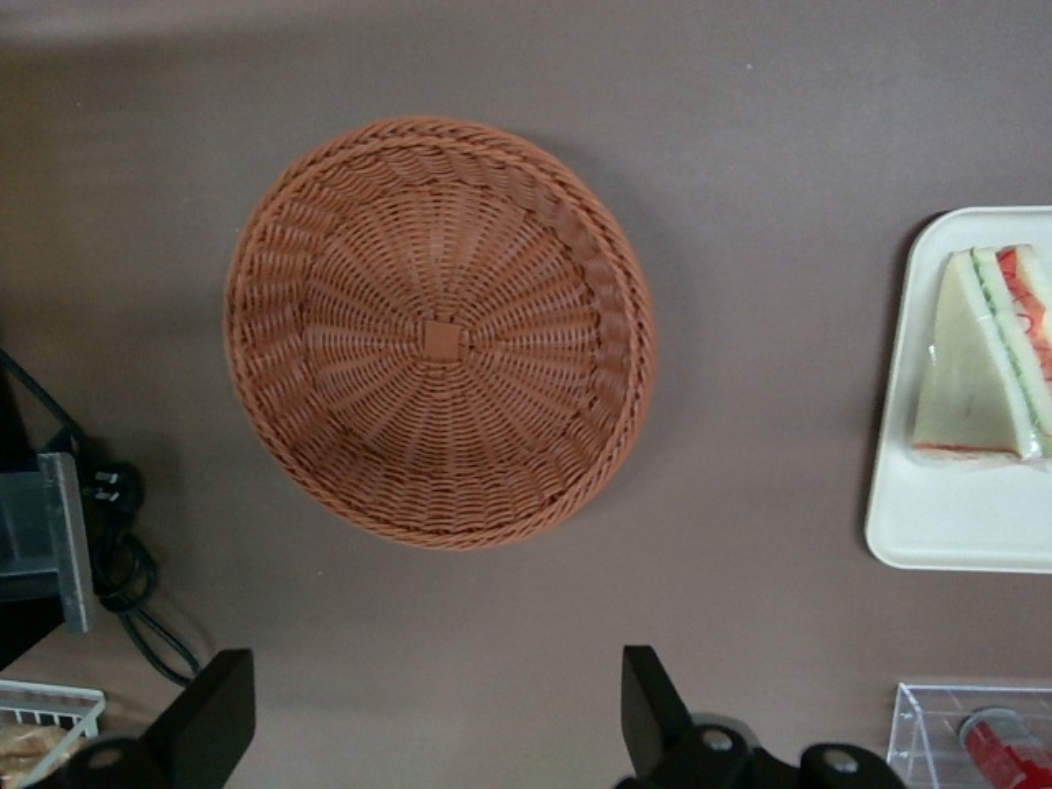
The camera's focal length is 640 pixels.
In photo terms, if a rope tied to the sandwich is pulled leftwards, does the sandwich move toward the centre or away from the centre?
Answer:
Toward the centre
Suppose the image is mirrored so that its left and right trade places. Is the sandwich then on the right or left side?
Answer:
Left
